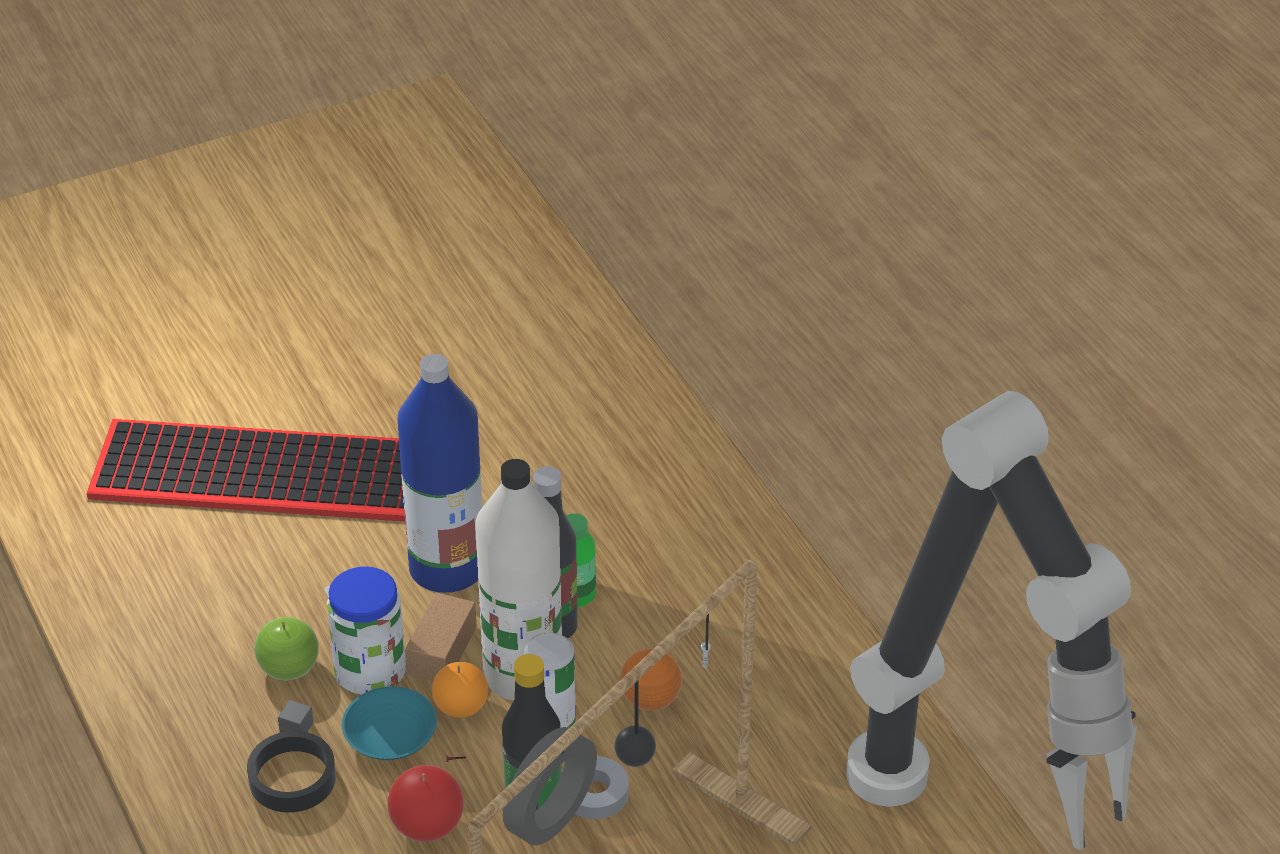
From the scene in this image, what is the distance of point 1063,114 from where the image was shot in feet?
16.712

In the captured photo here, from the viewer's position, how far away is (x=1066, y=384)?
14.908 feet

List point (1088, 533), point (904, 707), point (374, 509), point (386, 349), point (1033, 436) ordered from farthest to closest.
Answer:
point (1088, 533) > point (386, 349) > point (374, 509) > point (904, 707) > point (1033, 436)

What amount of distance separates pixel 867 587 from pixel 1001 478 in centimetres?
173.3

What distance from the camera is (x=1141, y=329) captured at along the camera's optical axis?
182.94 inches

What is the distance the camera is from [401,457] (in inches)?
118.86

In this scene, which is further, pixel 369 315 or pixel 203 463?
pixel 369 315

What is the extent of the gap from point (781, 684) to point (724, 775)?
0.155m

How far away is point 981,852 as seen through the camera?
285.4 centimetres

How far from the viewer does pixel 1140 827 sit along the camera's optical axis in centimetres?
386.0

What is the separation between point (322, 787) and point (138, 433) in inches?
24.18

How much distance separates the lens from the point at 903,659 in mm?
2752

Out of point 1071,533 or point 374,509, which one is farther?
point 374,509

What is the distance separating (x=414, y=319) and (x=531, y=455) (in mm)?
295

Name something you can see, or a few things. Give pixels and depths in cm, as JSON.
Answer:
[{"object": "keyboard", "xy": [250, 470], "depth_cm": 324.7}]

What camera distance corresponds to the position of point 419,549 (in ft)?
10.138

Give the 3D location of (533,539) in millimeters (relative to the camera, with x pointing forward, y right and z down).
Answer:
(2847, -111, 117)

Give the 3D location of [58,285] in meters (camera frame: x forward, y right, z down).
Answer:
(3.522, -0.747, -0.182)
